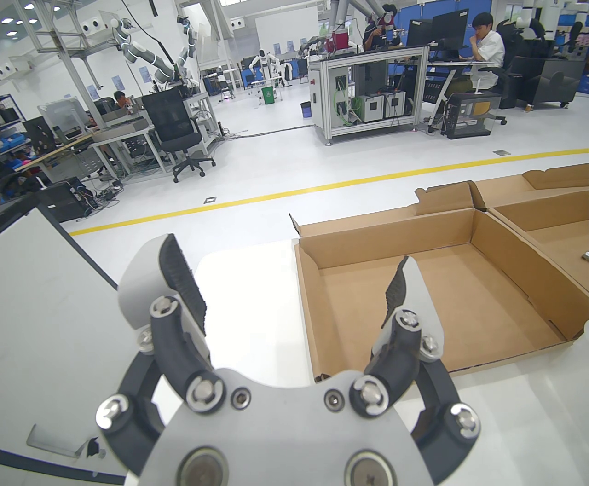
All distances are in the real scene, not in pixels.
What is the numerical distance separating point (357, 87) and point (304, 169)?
150.5cm

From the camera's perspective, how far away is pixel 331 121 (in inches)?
110.25

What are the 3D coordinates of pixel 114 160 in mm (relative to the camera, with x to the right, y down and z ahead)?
(-2776, -1371, 3396)

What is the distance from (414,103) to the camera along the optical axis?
2.696m

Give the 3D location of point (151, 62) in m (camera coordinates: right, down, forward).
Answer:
(-1.719, -2.323, 2.605)

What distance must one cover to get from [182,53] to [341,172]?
12.093ft

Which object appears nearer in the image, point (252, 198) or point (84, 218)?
point (252, 198)

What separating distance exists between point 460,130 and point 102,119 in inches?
194.00

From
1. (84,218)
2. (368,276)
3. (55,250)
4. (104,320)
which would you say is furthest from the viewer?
(84,218)

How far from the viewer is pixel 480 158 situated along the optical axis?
2018 millimetres

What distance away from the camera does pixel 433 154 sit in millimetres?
2222

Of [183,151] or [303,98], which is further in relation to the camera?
[303,98]

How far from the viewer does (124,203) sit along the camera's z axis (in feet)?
8.767

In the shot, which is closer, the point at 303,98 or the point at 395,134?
the point at 395,134

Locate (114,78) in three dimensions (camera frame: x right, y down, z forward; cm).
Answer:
(-328.7, -320.8, 388.7)

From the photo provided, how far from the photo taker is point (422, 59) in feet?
7.732

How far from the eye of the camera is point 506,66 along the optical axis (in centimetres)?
236.0

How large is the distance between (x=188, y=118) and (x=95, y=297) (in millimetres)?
2985

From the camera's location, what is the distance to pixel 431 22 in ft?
7.390

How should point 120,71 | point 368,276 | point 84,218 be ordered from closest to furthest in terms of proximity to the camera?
point 368,276, point 84,218, point 120,71

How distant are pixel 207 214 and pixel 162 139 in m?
1.527

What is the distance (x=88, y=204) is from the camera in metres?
2.657

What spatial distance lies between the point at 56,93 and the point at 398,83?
5622 mm
